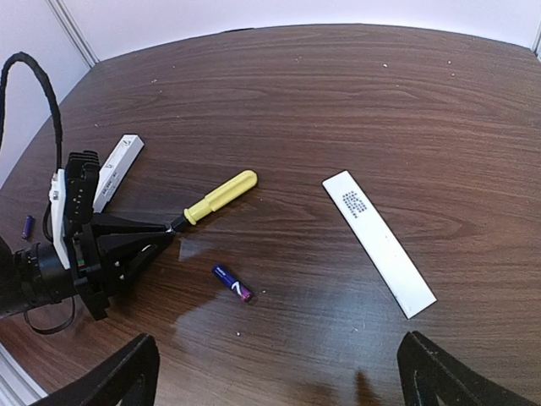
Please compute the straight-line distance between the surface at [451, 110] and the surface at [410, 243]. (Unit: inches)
7.9
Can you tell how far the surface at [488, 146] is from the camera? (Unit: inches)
10.5
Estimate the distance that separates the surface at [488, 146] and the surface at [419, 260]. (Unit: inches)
6.9
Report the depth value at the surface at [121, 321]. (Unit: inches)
9.6
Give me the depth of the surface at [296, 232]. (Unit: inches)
10.3
